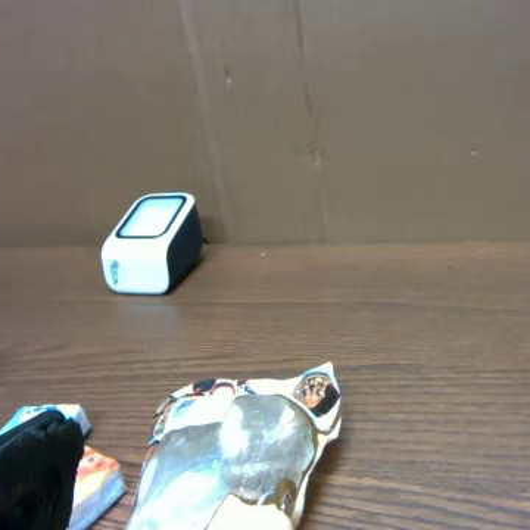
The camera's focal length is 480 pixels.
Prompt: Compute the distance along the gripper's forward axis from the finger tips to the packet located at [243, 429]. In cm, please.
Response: 15.9 centimeters

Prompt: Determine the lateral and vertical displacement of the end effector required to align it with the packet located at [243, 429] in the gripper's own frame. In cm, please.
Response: Left: 5.3 centimeters, then down: 15.0 centimeters

